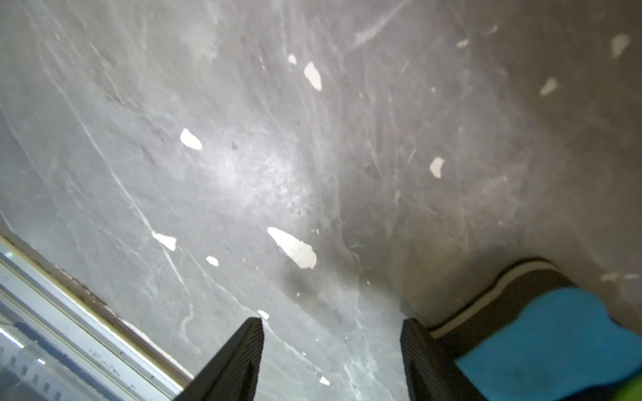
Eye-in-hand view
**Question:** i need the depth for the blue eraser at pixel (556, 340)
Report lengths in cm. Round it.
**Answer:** 7 centimetres.

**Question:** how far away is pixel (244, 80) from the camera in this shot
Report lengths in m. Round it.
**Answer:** 0.09 metres.

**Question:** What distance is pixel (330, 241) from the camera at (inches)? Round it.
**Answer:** 4 inches.

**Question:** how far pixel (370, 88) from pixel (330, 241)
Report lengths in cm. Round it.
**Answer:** 6 centimetres.

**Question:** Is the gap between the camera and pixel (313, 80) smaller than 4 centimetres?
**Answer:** Nope.

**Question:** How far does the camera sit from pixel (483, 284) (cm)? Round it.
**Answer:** 9 centimetres.

